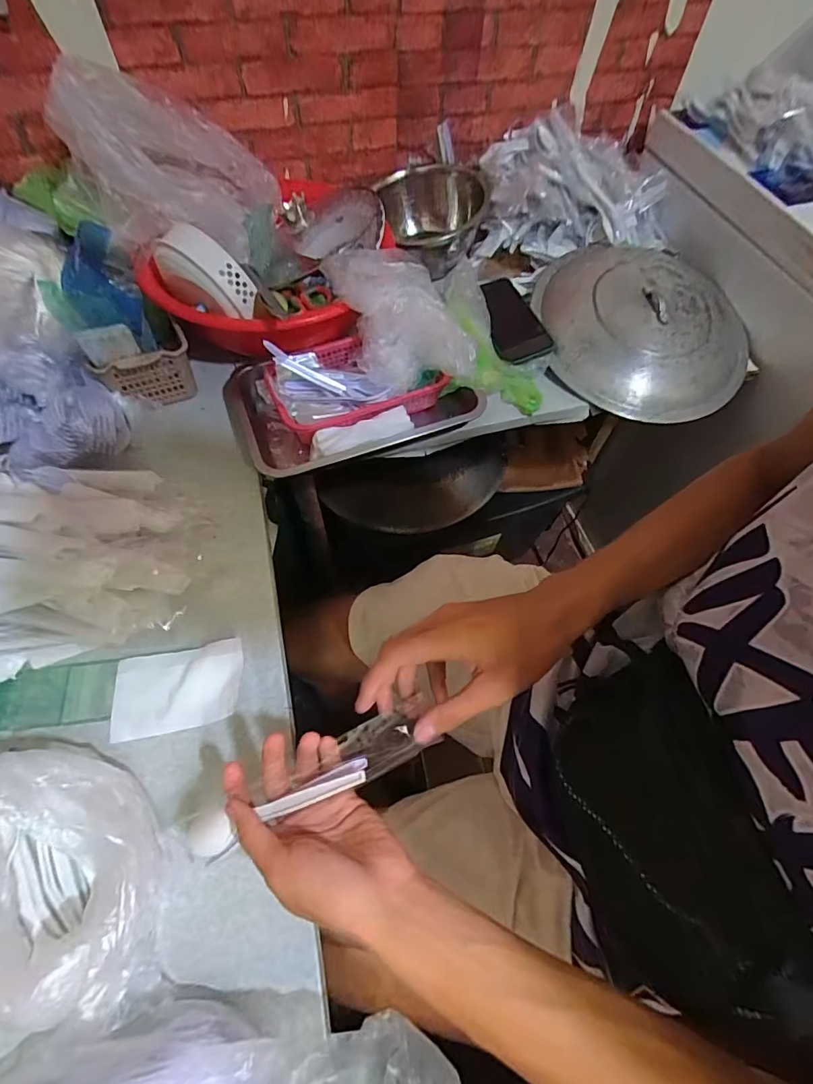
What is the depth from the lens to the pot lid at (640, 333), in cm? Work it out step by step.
Opposite edges: (544, 328), (746, 329)
Physical size across the line of sight ~ 29.9 cm
Size in pixels = sqrt((746 - 544)**2 + (329 - 328)**2) = 202 px
Focal length ~ 480 px
Distance = focal length * physical size / size in pixels = 480 * 29.9 / 202 = 71.0 cm
